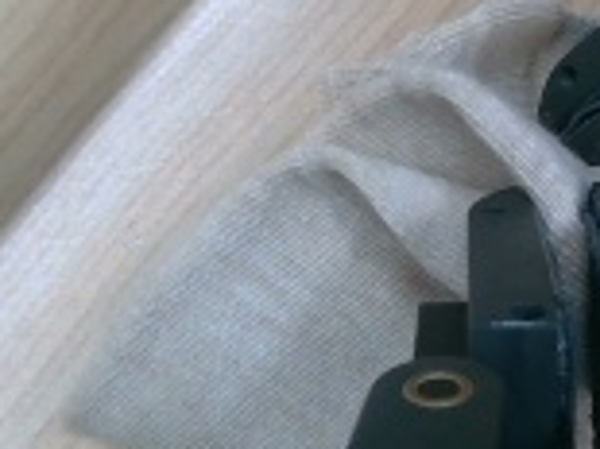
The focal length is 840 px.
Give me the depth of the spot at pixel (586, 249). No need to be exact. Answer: 0.09 m
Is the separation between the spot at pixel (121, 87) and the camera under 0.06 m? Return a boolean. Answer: false
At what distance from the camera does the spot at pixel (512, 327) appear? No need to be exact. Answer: 0.07 m
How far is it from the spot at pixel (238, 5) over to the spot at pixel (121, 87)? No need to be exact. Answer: 0.02 m
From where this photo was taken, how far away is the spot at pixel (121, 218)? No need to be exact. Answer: 0.14 m
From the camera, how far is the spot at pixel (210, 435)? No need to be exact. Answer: 0.12 m
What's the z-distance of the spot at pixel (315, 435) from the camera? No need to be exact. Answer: 0.12 m
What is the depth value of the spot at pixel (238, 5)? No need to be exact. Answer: 0.15 m
